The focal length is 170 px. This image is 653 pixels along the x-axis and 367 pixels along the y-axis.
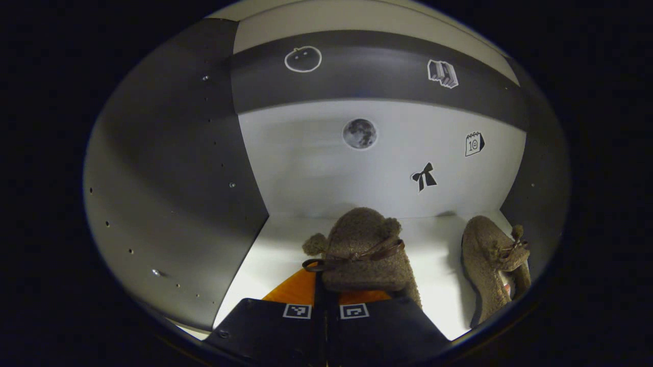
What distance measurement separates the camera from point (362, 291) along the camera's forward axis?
0.085m

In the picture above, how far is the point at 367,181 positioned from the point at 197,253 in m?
0.235

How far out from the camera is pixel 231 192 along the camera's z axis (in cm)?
19.2

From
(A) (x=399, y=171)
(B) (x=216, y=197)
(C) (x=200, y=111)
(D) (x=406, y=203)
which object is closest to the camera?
(C) (x=200, y=111)

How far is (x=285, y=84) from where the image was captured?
6.02 inches

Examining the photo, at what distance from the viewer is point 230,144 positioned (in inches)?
7.25

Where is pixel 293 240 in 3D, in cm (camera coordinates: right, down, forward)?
(-5.1, 9.9, 24.0)

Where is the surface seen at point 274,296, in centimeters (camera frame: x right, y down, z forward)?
(-3.3, 8.2, 7.8)

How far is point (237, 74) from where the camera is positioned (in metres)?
0.143

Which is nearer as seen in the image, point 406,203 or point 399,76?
point 399,76

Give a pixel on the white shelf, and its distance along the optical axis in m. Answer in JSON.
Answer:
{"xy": [286, 239], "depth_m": 0.242}

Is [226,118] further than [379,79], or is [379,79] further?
[226,118]

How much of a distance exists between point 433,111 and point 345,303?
0.227m

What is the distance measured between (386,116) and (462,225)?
0.257m

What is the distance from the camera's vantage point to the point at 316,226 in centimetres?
26.5

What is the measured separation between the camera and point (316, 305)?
0.070 meters

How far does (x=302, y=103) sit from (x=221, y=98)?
0.354 feet

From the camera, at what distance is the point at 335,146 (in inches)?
7.65
